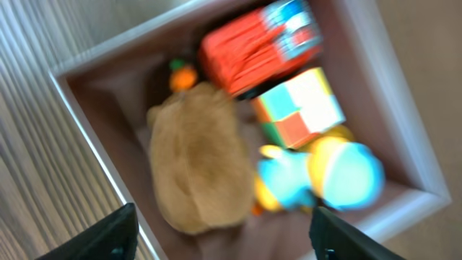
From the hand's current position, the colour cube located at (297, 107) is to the right.
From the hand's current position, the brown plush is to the left.
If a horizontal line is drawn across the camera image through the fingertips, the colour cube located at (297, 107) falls above it.
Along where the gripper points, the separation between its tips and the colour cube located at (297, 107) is 11.5cm.
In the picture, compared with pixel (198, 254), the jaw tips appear higher.
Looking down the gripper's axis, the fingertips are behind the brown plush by 6.0cm.
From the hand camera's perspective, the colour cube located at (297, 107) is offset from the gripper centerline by 0.6cm up.
